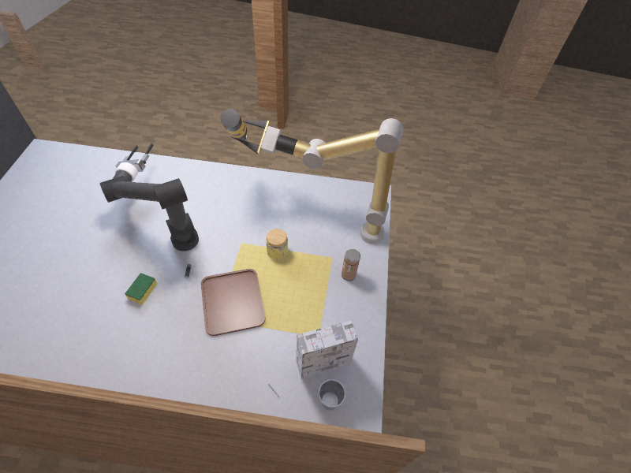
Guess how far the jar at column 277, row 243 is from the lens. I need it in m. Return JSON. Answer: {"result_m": 1.46}
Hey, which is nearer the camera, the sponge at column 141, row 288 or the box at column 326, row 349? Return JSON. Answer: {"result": "box"}
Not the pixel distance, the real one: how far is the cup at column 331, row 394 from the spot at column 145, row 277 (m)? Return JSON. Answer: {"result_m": 0.73}
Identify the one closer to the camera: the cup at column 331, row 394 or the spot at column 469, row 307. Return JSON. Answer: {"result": "cup at column 331, row 394"}
